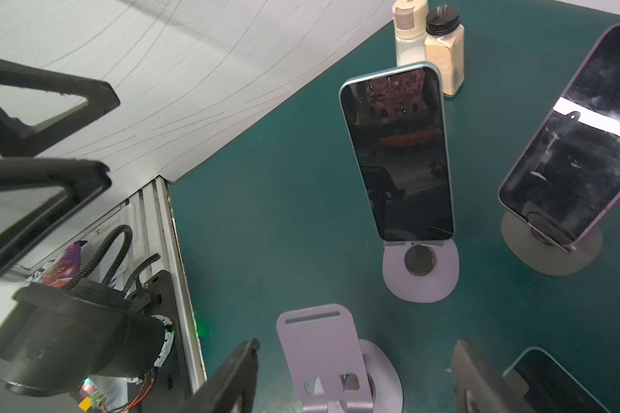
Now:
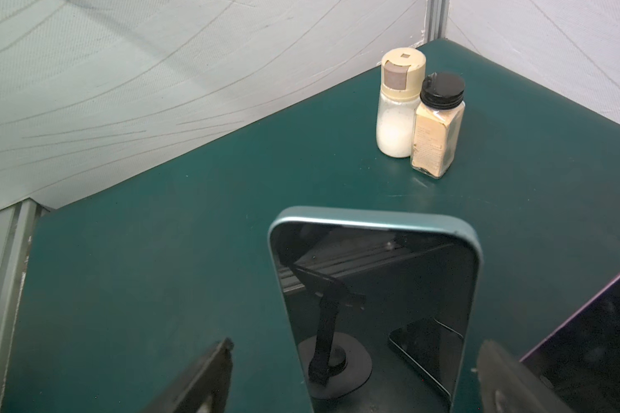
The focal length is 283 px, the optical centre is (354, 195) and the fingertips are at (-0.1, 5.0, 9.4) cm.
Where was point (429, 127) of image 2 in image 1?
[436, 52]
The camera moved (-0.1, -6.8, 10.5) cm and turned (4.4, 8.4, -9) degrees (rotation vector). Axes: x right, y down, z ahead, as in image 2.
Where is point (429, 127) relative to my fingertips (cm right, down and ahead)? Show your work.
In image 1: (436, 52)
Lens distortion: small, but non-square pixels can throw off triangulation
Depth by eye: about 30.1 cm
Right of the camera: about 8.0 cm
Down from the camera: about -6.9 cm
From the fingertips = (right, down, depth) - fingertips = (8.0, -6.9, 30.1) - (-0.1, 5.0, 9.4) = (8.1, -11.9, 20.7) cm
Between the fingers? no
